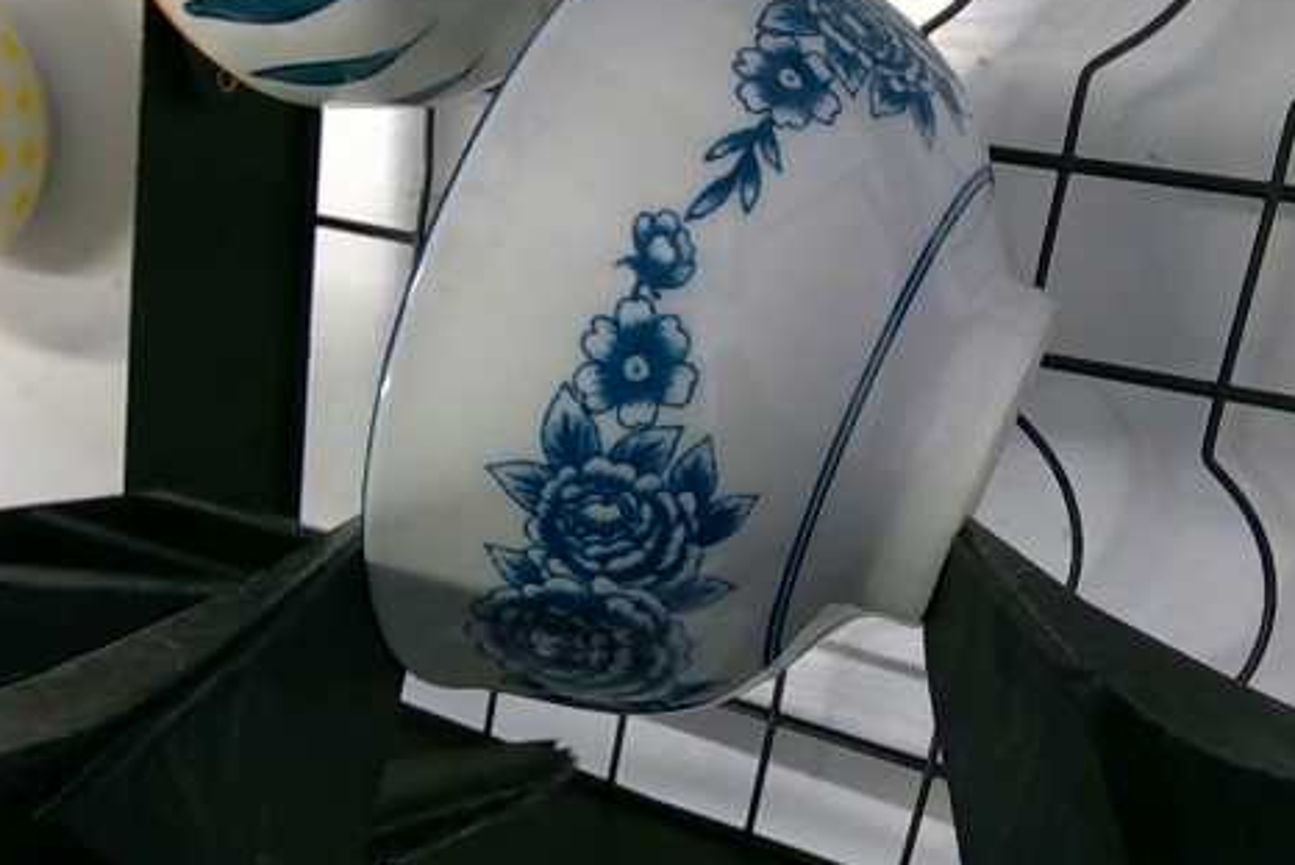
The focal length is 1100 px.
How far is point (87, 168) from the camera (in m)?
0.328
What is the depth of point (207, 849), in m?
0.089
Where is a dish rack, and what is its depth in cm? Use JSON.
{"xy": [1274, 104], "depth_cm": 19.5}
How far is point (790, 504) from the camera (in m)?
0.115
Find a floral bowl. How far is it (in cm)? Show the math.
Location: (718, 346)
Opposite edges: (435, 227), (989, 465)
Apparent span = √((989 − 435)² + (465 − 227)²) = 603 px
Real span ≈ 6.5 cm
Depth = focal length × real span / apparent span = 1100 × 6.5 / 603 = 11.9 cm
